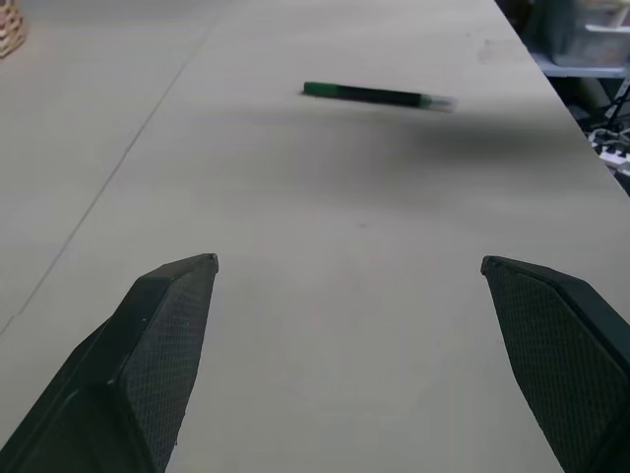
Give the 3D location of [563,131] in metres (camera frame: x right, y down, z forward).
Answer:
(0.208, -0.090, 0.322)

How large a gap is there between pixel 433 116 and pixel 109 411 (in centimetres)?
33.3

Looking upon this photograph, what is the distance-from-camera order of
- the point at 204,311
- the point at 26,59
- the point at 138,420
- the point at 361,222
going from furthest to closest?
the point at 26,59
the point at 361,222
the point at 204,311
the point at 138,420

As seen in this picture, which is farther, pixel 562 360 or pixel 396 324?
pixel 396 324

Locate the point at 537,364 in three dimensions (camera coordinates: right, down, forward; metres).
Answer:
(0.045, 0.025, 0.078)

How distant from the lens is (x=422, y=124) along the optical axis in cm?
32.5

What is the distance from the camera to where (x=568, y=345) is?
68 mm

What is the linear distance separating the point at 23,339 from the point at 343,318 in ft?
0.56

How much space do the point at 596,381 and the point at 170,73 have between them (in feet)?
1.47

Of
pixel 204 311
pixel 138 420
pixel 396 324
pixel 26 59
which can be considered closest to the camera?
pixel 138 420

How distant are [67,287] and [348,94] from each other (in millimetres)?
273

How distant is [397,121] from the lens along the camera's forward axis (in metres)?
0.33

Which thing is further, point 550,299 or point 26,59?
point 26,59

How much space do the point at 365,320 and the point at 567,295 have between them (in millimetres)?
134

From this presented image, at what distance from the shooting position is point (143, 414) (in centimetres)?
6.1

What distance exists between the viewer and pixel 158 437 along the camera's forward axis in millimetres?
66

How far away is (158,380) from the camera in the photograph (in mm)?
66

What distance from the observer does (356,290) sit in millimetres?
213

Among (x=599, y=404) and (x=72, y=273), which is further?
(x=72, y=273)

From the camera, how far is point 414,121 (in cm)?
32.8

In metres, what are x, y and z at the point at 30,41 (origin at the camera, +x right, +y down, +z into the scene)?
(-0.359, -0.249, 0.485)

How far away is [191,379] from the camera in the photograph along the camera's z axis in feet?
0.27

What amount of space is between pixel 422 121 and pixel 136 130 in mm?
247
